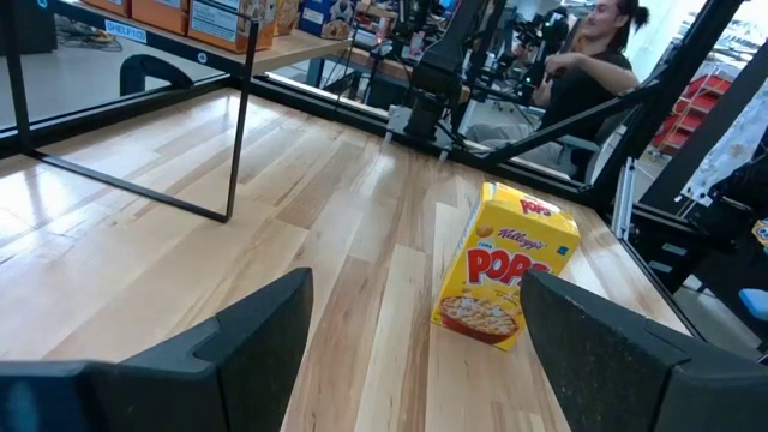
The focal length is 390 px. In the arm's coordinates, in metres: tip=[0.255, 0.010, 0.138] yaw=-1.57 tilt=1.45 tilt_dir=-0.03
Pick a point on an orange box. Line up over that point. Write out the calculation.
Orange box: at (166, 18)
Going straight down, the gripper lands: below the picture
Offset right in the picture ≈ -0.197 m
Offset up in the picture ≈ 0.250 m
Picture right, in the arm's axes = (cos(yaw), sin(yaw)) = (cos(-1.57), sin(-1.57)) = (0.001, -1.000)
Picture up, in the arm's axes = (-sin(yaw), cos(yaw)) = (1.000, 0.001)
Move = offset right * picture right + offset up * picture up = -0.197 * (0.001, -1.000) + 0.250 * (1.000, 0.001) = (0.250, 0.197) m
New position = tip + move = (0.255, 0.010) + (0.250, 0.197) = (0.505, 0.207) m
Length of the move = sqrt(0.250^2 + 0.197^2) = 0.318 m
Lined up before the move (within 0.02 m)? 0.318 >= 0.02, so no
